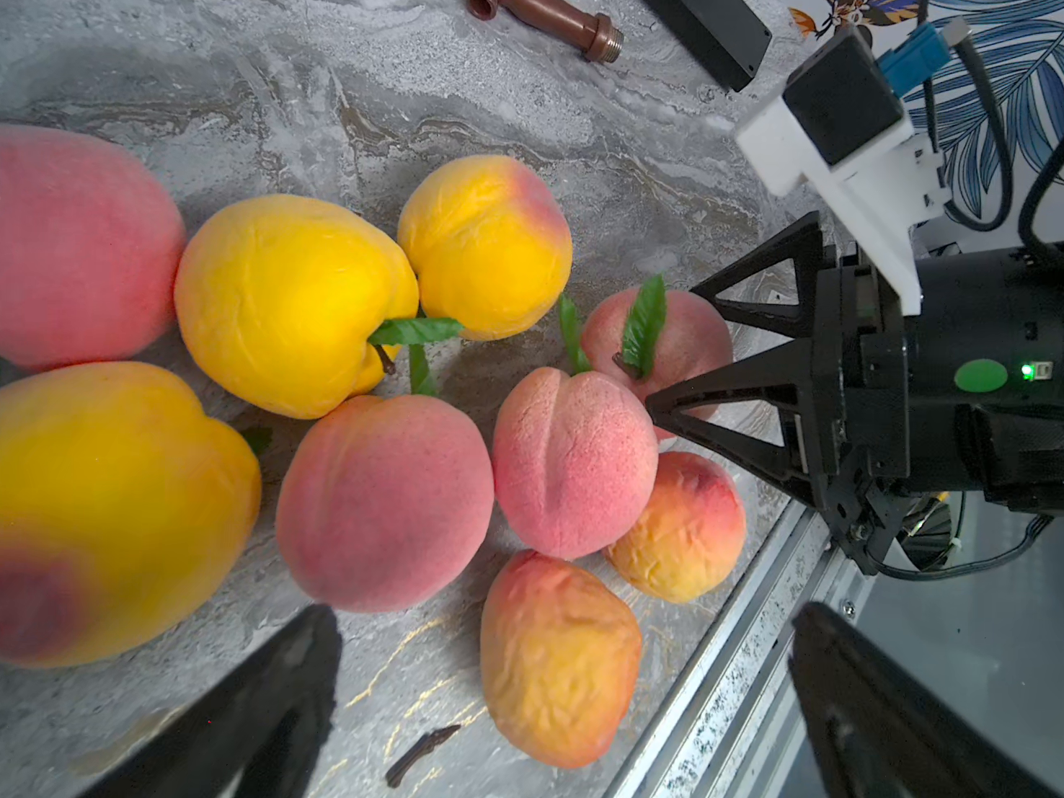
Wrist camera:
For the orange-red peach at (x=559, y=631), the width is 2.5 inches.
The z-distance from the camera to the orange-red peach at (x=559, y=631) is 7.4 inches.
